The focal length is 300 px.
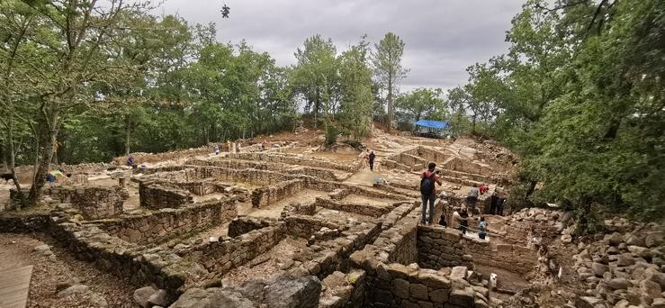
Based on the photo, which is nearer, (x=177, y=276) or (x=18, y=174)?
(x=177, y=276)

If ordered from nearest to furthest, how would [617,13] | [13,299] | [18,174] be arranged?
1. [13,299]
2. [617,13]
3. [18,174]

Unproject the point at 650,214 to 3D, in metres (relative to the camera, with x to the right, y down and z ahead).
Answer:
(5.44, 1.04, 5.08)

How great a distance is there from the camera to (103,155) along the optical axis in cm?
3066

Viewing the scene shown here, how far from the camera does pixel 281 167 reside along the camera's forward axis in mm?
21781

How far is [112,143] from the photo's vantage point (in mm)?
31016

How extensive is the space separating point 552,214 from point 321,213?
929cm

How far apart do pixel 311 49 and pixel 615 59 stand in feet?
154

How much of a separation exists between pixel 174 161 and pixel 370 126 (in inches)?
886

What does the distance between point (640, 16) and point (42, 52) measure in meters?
22.0

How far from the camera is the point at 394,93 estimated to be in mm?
48156

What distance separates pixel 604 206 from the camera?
27.3 feet

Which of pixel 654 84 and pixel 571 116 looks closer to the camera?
pixel 654 84

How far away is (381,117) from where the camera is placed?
55.2 m

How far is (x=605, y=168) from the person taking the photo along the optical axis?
23.2 ft

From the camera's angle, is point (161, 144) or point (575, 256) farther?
point (161, 144)

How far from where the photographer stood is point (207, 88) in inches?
1314

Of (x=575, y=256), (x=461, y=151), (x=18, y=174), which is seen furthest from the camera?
(x=461, y=151)

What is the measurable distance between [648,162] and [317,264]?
5.94 m

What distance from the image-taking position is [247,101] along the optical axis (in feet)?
120

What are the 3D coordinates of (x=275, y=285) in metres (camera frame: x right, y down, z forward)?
(-0.69, 1.58, 3.59)

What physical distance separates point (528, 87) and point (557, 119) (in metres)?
8.43

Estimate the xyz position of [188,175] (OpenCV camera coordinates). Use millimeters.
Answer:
(-9305, 1367, 19172)
